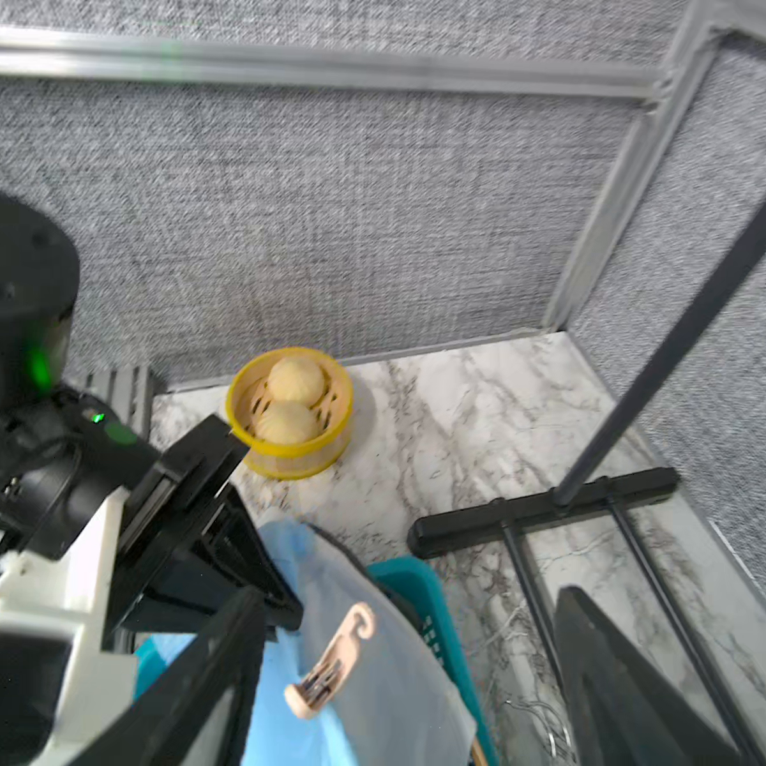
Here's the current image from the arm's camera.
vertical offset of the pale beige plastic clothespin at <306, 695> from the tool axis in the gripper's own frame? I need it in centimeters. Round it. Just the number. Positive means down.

11

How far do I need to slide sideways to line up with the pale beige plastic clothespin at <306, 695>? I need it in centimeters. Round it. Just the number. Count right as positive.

-5

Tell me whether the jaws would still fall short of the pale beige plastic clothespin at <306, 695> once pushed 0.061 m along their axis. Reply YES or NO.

NO

